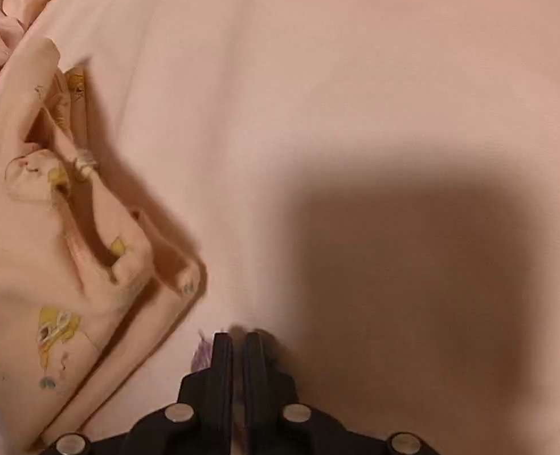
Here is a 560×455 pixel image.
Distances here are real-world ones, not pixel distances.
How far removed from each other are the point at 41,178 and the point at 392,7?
17.5 cm

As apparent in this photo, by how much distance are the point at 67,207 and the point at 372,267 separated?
0.410 ft

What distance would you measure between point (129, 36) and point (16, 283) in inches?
6.68

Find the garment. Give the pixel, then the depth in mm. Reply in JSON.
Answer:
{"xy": [39, 272], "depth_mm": 129}

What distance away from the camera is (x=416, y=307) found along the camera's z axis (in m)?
0.106

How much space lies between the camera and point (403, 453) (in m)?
0.063

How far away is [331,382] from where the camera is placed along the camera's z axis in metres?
0.110

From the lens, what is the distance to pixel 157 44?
17.9 cm

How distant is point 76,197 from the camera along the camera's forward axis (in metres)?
0.136

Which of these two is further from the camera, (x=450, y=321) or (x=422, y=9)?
(x=422, y=9)

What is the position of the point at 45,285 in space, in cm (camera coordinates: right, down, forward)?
(-10.4, 2.4, 12.9)

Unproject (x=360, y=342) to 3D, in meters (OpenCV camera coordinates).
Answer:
(0.027, 0.038, 0.110)

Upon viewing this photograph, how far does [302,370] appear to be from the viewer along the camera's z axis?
0.114 meters

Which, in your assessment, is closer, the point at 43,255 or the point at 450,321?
the point at 450,321

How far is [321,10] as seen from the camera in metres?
0.141

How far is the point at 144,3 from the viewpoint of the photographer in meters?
0.197

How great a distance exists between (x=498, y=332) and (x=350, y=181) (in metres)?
0.073

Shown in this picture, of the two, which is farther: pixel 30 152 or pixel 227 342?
pixel 30 152
